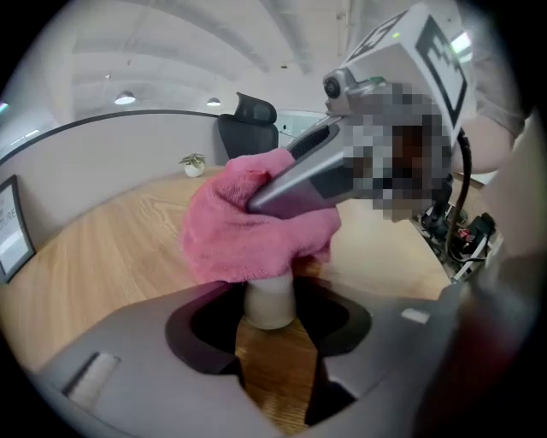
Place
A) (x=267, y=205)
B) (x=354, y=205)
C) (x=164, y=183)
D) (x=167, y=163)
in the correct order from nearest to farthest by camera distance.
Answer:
1. (x=267, y=205)
2. (x=354, y=205)
3. (x=164, y=183)
4. (x=167, y=163)

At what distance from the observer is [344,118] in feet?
0.31

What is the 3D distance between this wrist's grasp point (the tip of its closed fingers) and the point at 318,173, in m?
0.09

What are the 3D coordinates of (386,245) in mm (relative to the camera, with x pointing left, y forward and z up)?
(-193, 168, -49)

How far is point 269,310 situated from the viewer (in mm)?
65

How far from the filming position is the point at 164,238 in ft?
0.49

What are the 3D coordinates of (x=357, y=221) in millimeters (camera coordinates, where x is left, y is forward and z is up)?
(-170, 223, -11)

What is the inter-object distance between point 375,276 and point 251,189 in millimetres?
173

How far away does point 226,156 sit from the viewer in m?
0.69

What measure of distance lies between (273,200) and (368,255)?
0.16 metres

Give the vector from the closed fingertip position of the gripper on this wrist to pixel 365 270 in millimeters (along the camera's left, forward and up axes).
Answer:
(-109, 21, -14)

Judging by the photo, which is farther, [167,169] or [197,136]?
[197,136]

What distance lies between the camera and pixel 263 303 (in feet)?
0.22

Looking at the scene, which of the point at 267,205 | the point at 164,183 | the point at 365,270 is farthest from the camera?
the point at 164,183

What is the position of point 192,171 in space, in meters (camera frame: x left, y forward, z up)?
(0.245, 0.362, 0.142)

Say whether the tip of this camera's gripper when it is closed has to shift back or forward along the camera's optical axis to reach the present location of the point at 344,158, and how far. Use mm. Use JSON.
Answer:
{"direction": "back", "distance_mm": 36}

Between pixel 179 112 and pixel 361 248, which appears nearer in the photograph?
pixel 361 248

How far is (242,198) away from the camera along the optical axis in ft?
0.35

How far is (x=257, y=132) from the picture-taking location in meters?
0.76

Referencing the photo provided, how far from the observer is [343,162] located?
2.97 inches

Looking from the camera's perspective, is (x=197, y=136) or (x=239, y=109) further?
(x=239, y=109)

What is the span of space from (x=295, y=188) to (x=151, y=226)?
227mm

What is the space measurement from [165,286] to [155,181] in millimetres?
419

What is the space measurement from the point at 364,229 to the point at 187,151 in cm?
65.9

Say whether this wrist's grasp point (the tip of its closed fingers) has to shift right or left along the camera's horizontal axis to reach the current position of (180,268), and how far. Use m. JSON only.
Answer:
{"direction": "left", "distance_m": 0.105}

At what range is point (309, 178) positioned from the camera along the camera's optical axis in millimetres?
86

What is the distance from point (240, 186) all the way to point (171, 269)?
11.8 centimetres
